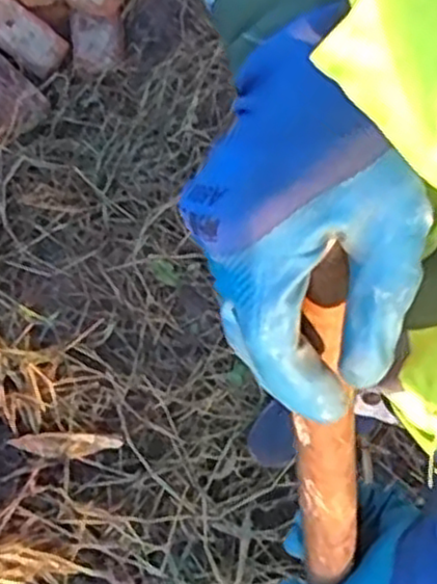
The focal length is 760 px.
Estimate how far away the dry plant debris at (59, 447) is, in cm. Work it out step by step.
Opposite edges: (8, 444), (123, 444)
True span ≈ 19.4 cm
Span in pixels = 123 - 8 = 115 px
Depth = focal length × true span / span in pixels = 760 × 19.4 / 115 = 128.2 cm
